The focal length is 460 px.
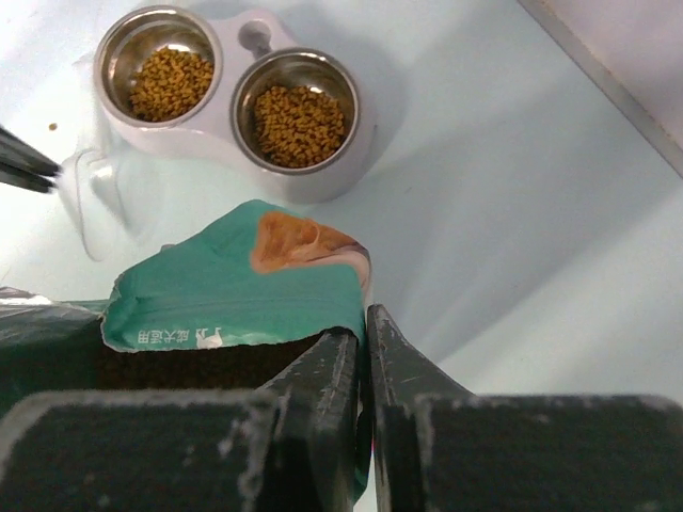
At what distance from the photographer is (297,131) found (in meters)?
0.479

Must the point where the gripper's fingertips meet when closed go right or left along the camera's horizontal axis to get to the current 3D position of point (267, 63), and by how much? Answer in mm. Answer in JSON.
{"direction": "left", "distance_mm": 81}

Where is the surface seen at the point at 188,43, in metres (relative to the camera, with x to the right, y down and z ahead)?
(-0.167, -0.233, 0.510)

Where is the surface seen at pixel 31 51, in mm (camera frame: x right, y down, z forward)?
(-361, -238, 550)

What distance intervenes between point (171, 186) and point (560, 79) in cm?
45.0

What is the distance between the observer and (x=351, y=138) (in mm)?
453

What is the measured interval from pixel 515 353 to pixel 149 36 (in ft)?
1.697

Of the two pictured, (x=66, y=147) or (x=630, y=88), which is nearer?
(x=630, y=88)

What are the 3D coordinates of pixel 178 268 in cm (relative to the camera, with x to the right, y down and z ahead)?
(-5.6, 0.4, 16.2)

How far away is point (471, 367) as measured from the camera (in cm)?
47.4

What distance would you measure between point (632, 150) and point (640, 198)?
54mm

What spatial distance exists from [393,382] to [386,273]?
1.345ft

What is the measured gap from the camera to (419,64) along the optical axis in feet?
1.681

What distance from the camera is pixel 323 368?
3.61 inches

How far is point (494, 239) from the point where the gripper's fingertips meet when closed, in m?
0.373

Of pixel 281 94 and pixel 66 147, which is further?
pixel 66 147

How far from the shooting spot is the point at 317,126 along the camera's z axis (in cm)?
48.1

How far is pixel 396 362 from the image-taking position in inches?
3.69

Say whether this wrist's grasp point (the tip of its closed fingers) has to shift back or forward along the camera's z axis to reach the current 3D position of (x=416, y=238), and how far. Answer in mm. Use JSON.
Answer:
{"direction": "forward", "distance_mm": 343}

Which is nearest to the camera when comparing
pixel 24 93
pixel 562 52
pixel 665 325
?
pixel 665 325

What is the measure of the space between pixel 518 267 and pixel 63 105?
543mm

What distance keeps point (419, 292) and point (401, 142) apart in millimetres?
166

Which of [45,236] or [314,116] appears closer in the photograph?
[314,116]

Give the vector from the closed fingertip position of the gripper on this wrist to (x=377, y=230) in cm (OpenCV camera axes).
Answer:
(3.2, -4.5, 34.7)

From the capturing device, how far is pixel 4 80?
21.59 inches

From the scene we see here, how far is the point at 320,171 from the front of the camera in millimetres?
453

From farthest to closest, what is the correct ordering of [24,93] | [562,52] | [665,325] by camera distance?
[24,93]
[562,52]
[665,325]
